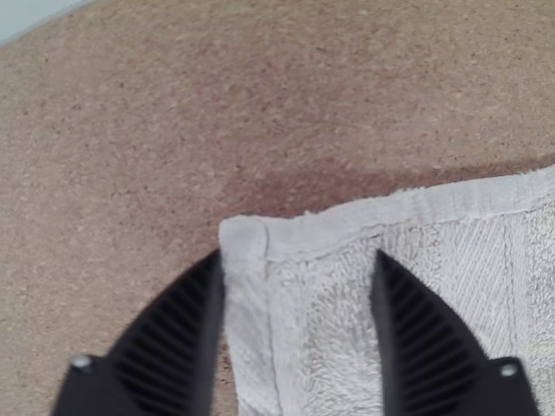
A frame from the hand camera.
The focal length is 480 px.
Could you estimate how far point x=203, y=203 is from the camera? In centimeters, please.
12.2

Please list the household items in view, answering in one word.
Towel

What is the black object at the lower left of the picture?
A gripper finger

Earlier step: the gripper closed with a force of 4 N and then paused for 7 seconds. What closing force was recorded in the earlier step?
4 N

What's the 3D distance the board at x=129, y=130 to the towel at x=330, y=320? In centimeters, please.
7.4

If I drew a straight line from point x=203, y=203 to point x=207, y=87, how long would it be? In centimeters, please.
3.0

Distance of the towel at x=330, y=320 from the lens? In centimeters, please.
12.5

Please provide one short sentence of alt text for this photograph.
A robot gripper is positioned over the corner of a white towel on a speckled brown surface.

